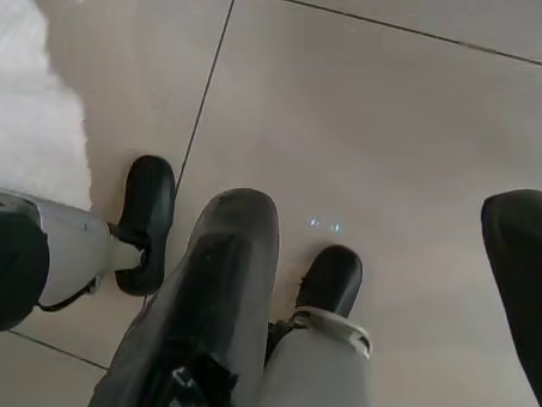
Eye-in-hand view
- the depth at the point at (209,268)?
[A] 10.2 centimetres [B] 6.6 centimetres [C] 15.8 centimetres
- [B]
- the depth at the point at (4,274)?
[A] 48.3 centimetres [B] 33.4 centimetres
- [B]
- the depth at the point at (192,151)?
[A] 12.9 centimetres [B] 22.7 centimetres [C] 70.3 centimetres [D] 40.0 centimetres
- [C]
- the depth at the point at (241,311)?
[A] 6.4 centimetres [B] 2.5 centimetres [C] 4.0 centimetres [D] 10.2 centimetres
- [A]
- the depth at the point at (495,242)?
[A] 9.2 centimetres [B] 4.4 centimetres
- [A]
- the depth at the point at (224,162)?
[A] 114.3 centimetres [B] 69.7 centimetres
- [B]
